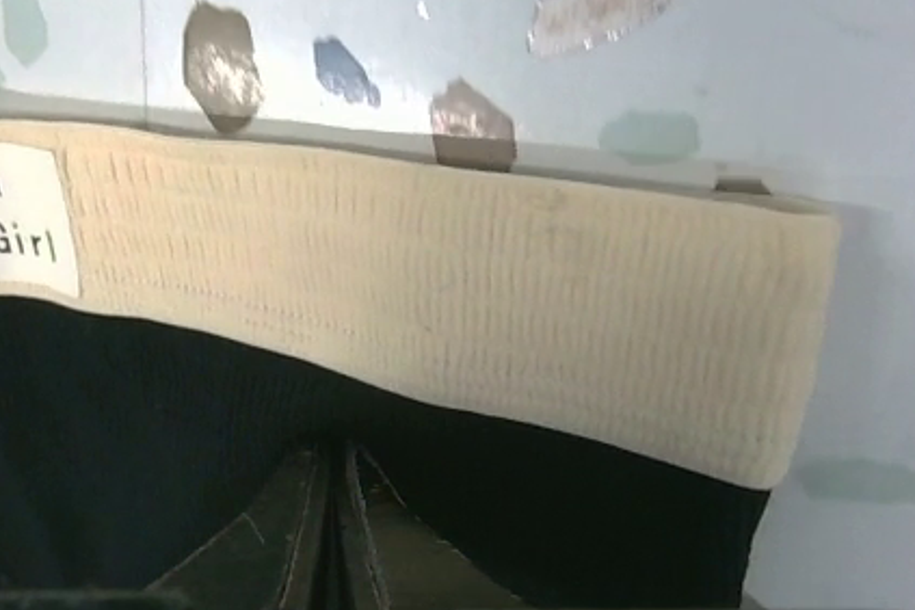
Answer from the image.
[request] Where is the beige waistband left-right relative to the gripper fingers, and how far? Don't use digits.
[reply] Right four centimetres
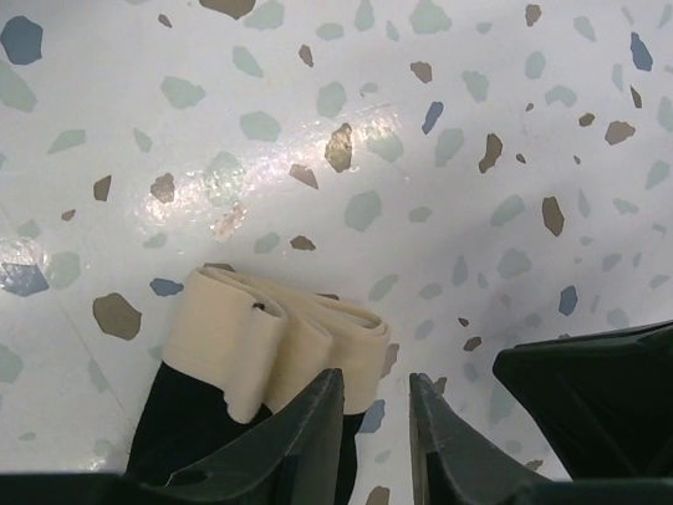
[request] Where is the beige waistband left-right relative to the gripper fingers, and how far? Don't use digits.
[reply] Left four centimetres
